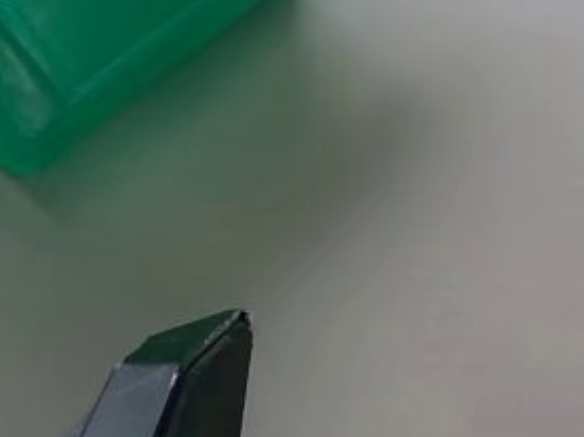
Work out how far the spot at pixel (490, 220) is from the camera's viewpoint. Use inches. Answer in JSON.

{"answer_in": 6.9}

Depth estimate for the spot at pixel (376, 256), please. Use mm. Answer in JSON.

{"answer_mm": 171}

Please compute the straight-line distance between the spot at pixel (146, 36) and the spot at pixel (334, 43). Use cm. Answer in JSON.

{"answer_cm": 6.2}

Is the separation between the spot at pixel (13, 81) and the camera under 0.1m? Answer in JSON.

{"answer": false}

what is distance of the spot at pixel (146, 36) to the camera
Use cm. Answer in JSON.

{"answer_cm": 16.9}

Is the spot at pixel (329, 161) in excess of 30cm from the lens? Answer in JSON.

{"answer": false}

